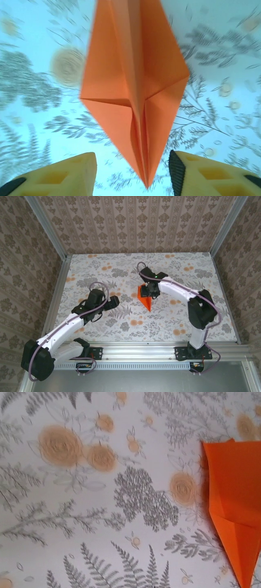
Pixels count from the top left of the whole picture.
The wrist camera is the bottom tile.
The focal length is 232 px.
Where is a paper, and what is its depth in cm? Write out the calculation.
Location: (239, 501)
Edge pixels: (239, 585), (241, 441)
Size in the image = √((241 − 239)² + (585 − 441)²) = 144 px
True size ≈ 17.4 cm
Distance = focal length × true size ÷ size in the image = 232 × 17.4 ÷ 144 = 28.0 cm
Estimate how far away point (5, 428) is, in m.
0.196
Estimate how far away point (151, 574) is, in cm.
23.5
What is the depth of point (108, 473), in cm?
23.2
